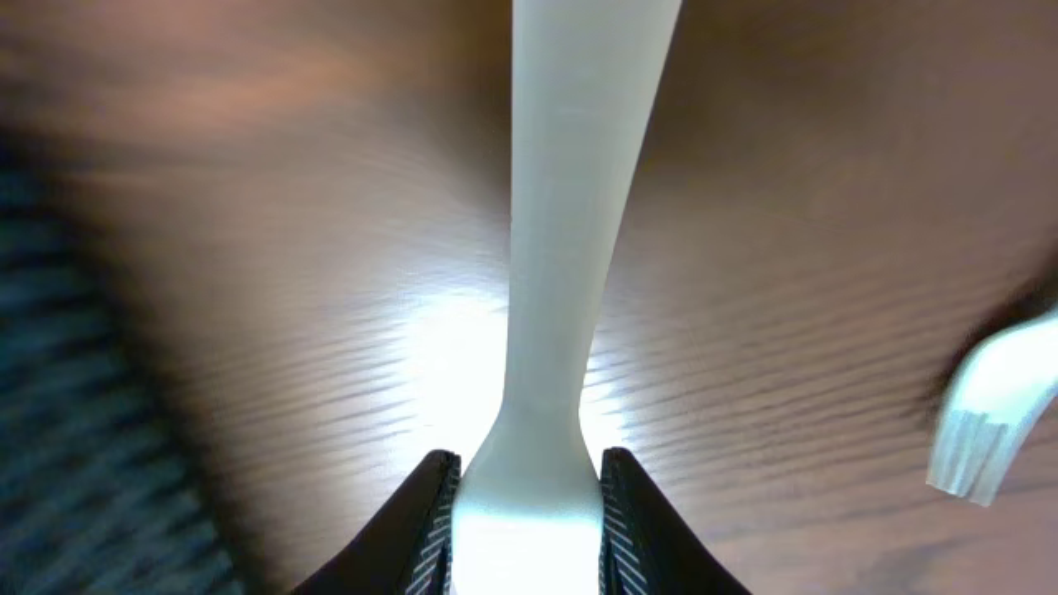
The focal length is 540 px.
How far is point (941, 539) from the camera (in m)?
0.181
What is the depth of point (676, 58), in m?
0.135
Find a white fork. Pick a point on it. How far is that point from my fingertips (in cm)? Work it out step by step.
Where the fingertips would meet: at (523, 492), depth ≈ 9.5 cm
White fork: at (1004, 382), depth ≈ 15.7 cm
Ahead = object depth − fingertip depth = 15.7 − 9.5 = 6.2 cm
Right of the fingertips ≈ 14.2 cm
Down from the fingertips ≈ -0.9 cm
Total distance = √(ahead² + right² + down²) = √(6.2² + 14.2² + (-0.9)²) = 15.5 cm
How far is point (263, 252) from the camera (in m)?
0.158
